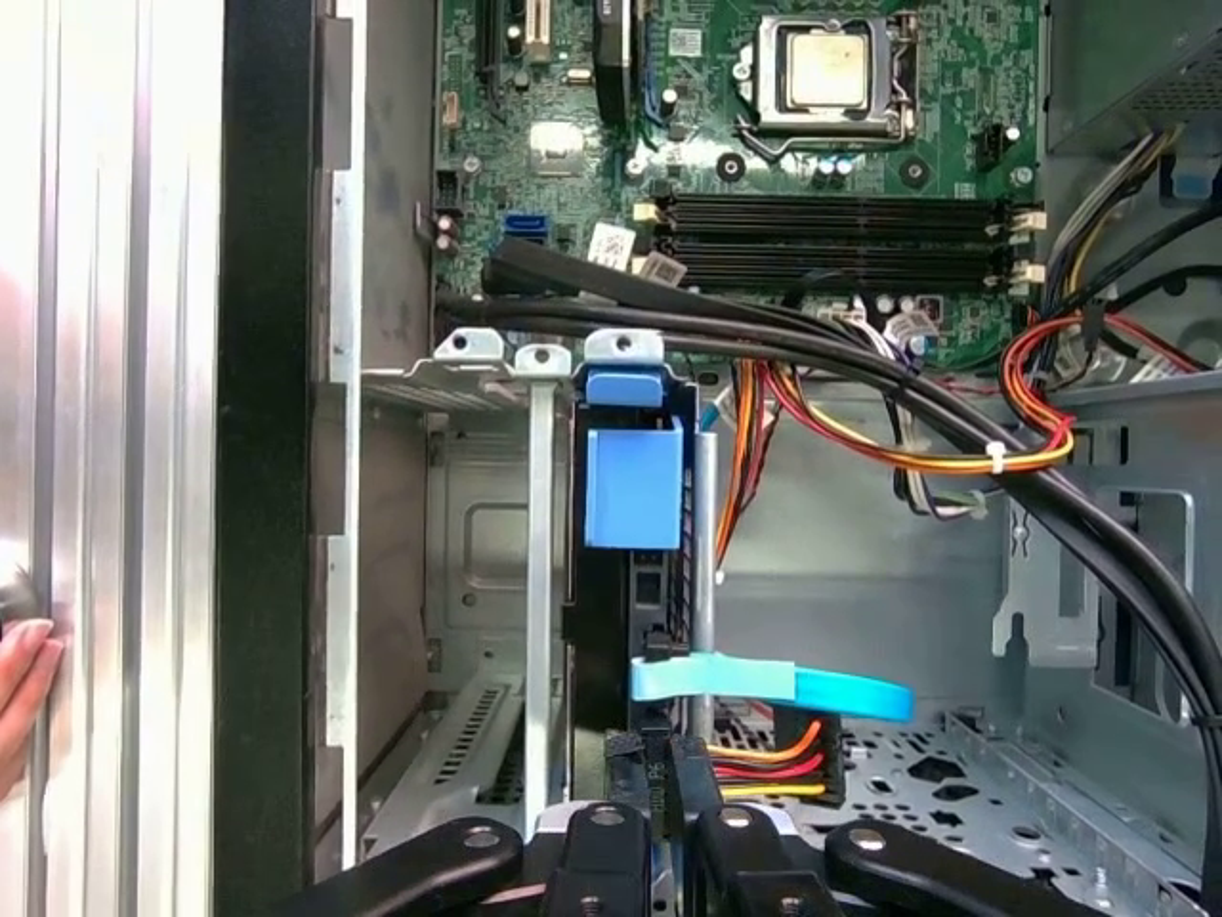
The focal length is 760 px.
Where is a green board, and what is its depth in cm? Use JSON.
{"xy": [978, 52], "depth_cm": 30.9}
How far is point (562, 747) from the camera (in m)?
0.173
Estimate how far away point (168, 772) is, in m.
0.323
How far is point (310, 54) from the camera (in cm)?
15.0
